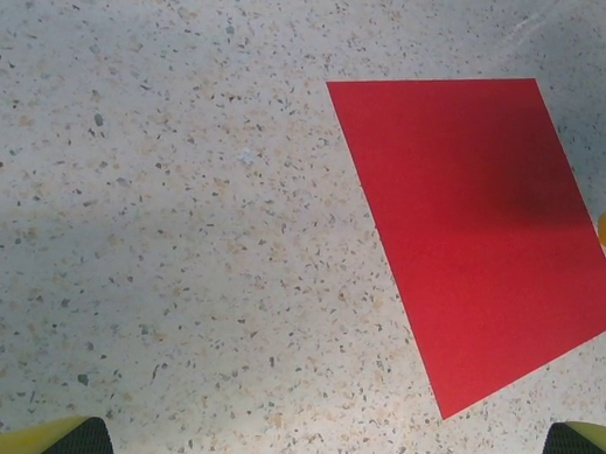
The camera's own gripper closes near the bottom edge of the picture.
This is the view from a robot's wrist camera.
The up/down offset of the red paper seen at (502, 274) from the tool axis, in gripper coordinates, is 5.2 centimeters down.
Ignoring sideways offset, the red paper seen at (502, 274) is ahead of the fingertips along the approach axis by 17.9 centimeters.
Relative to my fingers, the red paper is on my right.
